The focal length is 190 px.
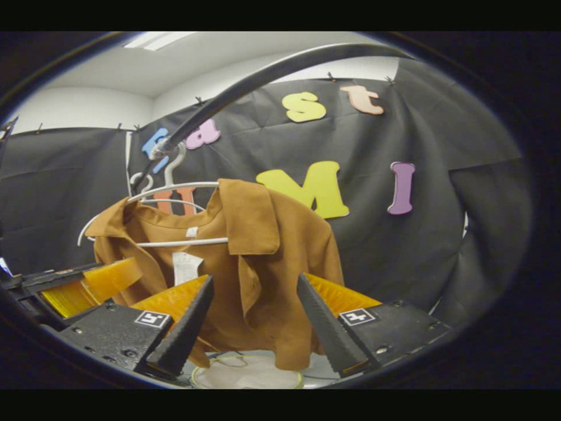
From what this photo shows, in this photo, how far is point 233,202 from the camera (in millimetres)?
249

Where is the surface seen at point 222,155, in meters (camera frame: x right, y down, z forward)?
(-0.361, -0.417, 1.170)

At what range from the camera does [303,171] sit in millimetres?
1025

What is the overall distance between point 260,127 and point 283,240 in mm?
1031

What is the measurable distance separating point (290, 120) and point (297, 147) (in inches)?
7.96

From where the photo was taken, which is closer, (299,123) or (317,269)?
(317,269)

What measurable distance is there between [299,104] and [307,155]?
38.2cm

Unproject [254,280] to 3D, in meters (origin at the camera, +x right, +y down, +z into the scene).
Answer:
(-0.031, 0.101, 0.230)

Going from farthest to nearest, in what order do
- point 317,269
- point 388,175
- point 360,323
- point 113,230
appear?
point 388,175 > point 317,269 > point 113,230 > point 360,323

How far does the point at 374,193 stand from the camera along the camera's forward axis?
0.927m

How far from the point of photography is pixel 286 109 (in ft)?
3.348

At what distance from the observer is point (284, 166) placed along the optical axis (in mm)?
1053

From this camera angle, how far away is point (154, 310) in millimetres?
78

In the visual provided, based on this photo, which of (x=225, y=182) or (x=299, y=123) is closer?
(x=225, y=182)

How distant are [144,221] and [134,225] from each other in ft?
0.064

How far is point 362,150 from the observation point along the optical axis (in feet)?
3.052

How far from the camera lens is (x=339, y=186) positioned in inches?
38.59

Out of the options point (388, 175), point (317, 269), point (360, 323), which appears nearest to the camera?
point (360, 323)

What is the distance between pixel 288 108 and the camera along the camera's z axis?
1.016m

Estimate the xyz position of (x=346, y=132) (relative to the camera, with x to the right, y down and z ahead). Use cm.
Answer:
(38.0, -48.8, 94.3)

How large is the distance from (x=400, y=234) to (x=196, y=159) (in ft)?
4.590

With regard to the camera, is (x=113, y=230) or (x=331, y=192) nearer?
(x=113, y=230)

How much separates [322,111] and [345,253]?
2.984 feet
